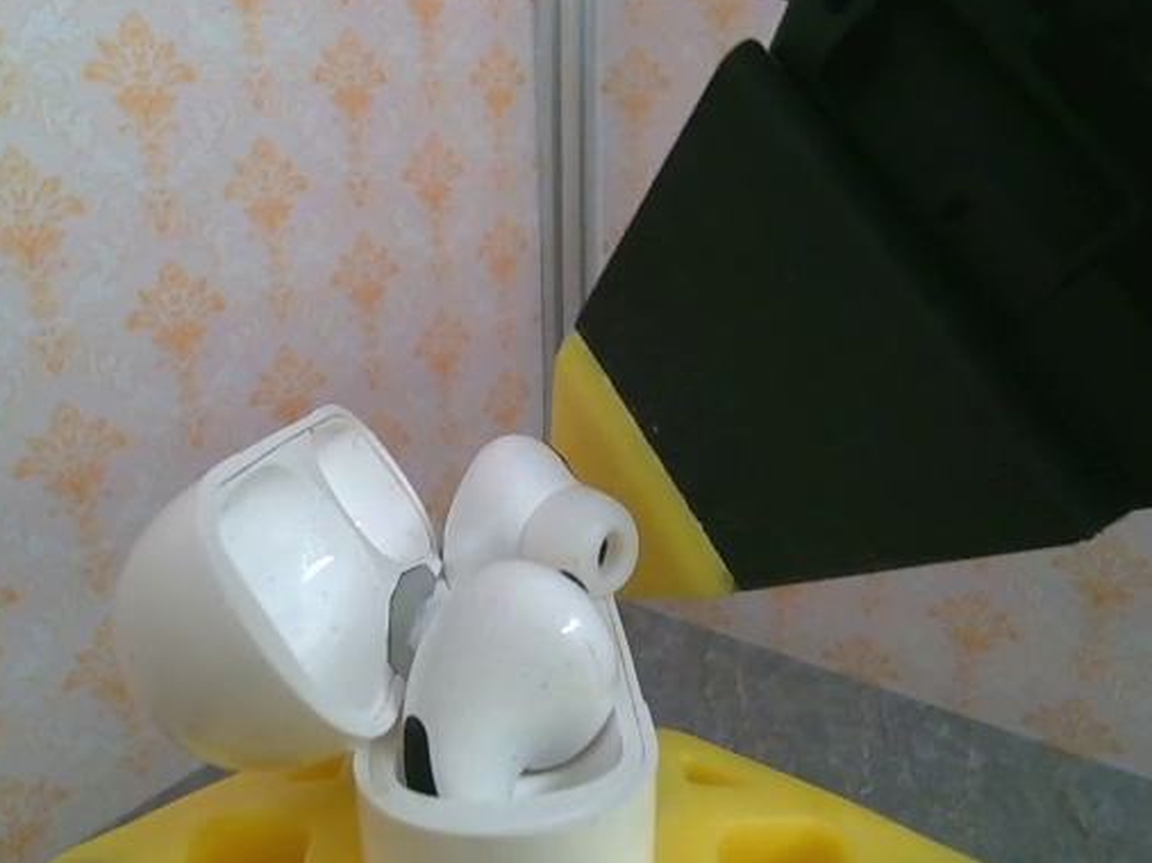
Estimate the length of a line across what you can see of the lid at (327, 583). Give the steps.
True size ≈ 2.8 cm
Endpoints: (141, 692), (430, 524)
Size in the image = √((430 - 141)² + (692 - 524)²) = 334 px
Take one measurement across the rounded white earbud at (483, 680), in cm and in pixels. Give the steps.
True size ≈ 1.5 cm
Endpoints: (410, 680), (616, 680)
Size in the image = 616 - 410 = 206 px
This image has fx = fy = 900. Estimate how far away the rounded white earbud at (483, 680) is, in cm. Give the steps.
Depth = focal length · true size / size in the image = 900 · 1.5 / 206 = 6.6 cm
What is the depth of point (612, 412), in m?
0.101
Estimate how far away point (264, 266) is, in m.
0.534
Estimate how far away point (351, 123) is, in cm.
56.3
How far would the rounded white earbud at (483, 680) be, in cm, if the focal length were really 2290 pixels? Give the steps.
Depth = focal length · true size / size in the image = 2290 · 1.5 / 206 = 16.7 cm
